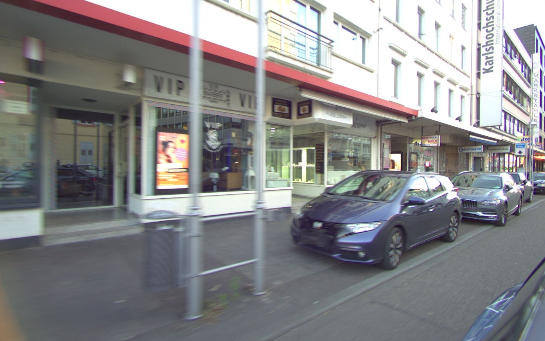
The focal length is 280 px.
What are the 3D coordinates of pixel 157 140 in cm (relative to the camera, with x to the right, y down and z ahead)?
(-241, -56, 607)

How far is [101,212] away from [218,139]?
4338 mm

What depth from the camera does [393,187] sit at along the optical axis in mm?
6817

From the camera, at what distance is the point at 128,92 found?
5.71 m

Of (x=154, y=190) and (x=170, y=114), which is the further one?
(x=170, y=114)

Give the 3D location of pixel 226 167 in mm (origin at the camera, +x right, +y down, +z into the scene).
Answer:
(-1247, 5, 8215)

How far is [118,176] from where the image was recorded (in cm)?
1157

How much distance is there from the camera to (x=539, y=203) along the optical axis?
42.0 ft

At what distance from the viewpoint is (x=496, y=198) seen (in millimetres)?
7534

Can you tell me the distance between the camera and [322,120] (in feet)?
26.5

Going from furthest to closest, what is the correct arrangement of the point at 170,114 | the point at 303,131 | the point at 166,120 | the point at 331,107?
the point at 166,120 → the point at 170,114 → the point at 303,131 → the point at 331,107

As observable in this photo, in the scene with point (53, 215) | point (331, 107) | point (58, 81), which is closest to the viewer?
point (58, 81)

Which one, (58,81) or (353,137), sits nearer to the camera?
(58,81)

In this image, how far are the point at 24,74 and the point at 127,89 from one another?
1.59 meters

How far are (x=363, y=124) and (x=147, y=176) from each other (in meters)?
8.11

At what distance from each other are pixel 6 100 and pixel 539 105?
5176 centimetres

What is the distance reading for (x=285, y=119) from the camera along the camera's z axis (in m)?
8.27

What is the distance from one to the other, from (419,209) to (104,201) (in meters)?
7.90

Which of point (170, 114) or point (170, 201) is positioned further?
point (170, 114)

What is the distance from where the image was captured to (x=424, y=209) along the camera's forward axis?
481cm

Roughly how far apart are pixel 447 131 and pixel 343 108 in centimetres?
1037

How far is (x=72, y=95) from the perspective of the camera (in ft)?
19.7

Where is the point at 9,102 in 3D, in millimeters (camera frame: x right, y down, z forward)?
(-4273, -1029, 4643)
